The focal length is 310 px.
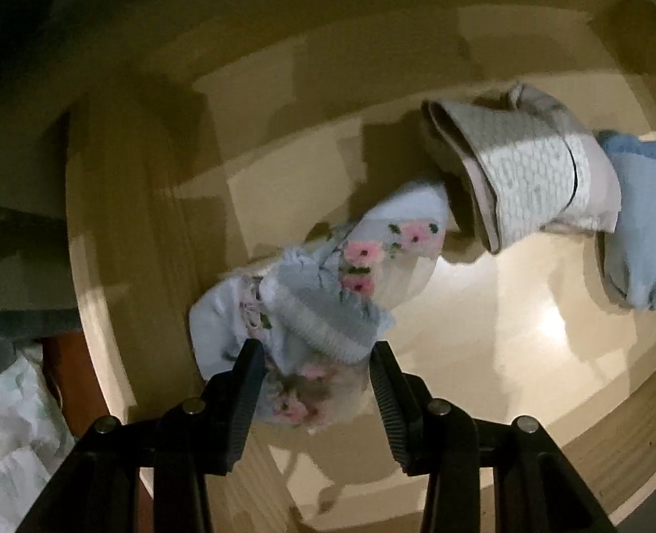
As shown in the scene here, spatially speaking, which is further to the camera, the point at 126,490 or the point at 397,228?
the point at 397,228

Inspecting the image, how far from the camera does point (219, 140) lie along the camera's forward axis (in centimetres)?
14.5

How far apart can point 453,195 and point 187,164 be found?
133 mm

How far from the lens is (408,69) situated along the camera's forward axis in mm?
137

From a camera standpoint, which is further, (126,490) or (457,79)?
(457,79)

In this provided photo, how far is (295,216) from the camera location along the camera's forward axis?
0.456ft

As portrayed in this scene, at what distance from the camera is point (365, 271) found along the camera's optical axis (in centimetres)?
9.8

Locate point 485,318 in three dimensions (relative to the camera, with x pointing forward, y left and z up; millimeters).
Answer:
(128, -73, -24)

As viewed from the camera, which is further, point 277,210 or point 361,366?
point 277,210

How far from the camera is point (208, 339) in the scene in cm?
10.3

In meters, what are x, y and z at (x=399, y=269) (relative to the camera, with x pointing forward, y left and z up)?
(0.102, -0.024, -0.001)

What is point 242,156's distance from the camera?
143mm

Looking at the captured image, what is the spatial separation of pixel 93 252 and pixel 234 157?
0.295 feet

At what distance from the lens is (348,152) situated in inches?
5.43

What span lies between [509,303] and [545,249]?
34mm

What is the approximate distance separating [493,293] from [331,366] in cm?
8.4

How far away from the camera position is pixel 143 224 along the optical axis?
0.099 meters

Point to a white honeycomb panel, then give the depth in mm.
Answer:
(532,175), 89 mm
